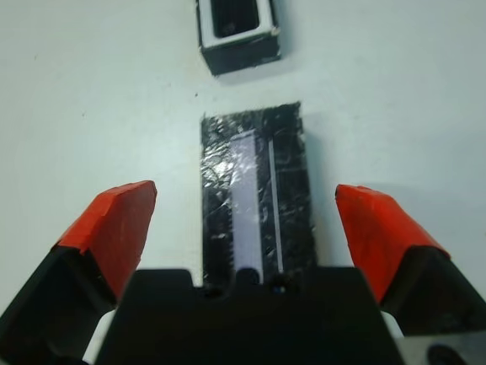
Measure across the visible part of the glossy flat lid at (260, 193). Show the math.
Real size ≈ 5.4 cm
Opposite edges: (202, 200), (308, 189)
Size in the image = √((308 − 202)² + (200 − 189)²) = 107 px
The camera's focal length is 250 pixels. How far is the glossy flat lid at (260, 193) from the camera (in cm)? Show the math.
Depth = focal length × real size ÷ size in the image = 250 × 5.4 ÷ 107 = 12.6 cm
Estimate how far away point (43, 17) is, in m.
0.223
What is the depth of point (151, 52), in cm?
19.1
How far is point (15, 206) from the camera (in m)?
0.182
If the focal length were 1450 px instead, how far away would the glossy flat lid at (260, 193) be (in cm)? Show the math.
Depth = focal length × real size ÷ size in the image = 1450 × 5.4 ÷ 107 = 73.2 cm
